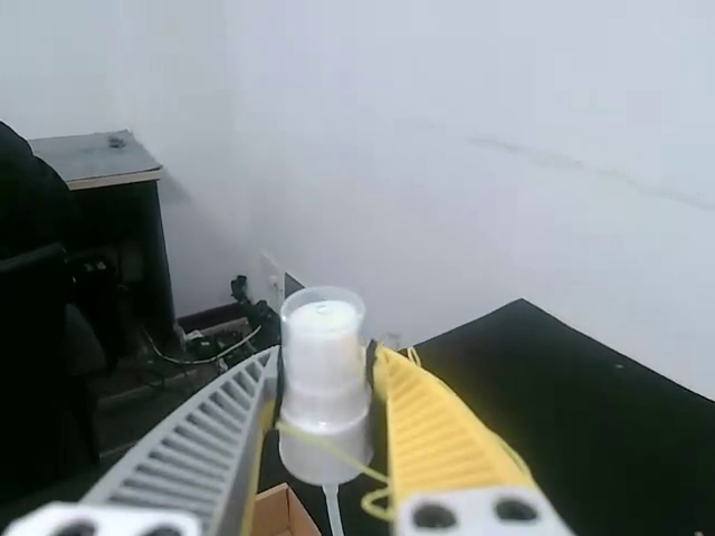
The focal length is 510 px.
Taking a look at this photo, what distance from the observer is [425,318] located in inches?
38.82

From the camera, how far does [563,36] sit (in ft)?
1.986

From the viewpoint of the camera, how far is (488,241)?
79.6 centimetres

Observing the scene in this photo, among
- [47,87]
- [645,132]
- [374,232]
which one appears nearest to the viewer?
[645,132]

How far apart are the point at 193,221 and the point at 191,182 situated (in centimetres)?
13.6

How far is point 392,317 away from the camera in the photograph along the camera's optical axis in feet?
3.545

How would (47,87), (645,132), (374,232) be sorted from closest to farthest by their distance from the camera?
(645,132) → (374,232) → (47,87)

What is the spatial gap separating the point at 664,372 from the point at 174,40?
1482 millimetres

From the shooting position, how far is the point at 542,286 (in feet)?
2.409

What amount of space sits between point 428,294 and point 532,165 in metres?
0.341

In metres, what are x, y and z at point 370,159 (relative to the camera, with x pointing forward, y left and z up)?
(0.996, -0.049, 0.200)

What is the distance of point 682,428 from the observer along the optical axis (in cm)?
57.7

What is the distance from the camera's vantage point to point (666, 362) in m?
0.609

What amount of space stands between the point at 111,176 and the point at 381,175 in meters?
0.844

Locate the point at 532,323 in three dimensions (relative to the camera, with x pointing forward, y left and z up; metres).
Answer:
(0.728, -0.267, -0.089)

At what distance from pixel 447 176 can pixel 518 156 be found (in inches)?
5.79

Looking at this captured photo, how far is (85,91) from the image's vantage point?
4.971ft

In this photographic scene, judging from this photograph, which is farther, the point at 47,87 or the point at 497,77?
the point at 47,87

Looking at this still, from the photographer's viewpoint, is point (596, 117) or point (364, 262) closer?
point (596, 117)

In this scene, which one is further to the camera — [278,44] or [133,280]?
[133,280]

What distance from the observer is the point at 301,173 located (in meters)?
1.258

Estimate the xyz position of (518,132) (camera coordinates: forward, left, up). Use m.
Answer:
(0.692, -0.236, 0.175)

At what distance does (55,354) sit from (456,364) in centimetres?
50.5
